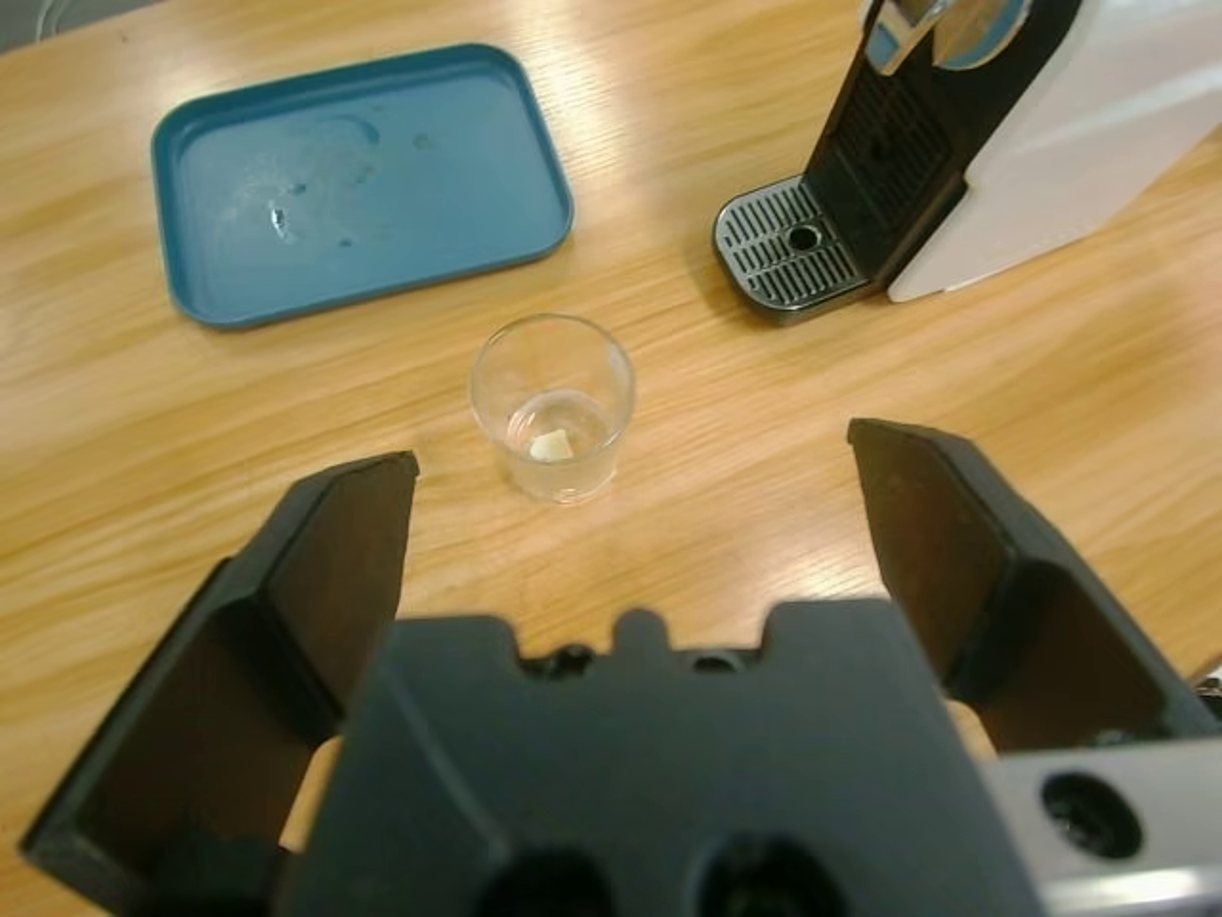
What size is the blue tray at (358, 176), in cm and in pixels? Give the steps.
Actual span: about 24.2 cm
Opposite edges: (159, 228), (549, 136)
Apparent span = sqrt((549 - 159)^2 + (228 - 136)^2) = 401 px
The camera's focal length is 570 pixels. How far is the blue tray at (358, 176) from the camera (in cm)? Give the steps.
Distance = focal length * actual span / apparent span = 570 * 24.2 / 401 = 34.4 cm
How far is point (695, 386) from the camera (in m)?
0.34
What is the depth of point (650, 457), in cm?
32.7
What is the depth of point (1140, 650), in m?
0.06
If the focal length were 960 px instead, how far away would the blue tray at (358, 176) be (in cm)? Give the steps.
Distance = focal length * actual span / apparent span = 960 * 24.2 / 401 = 57.9 cm
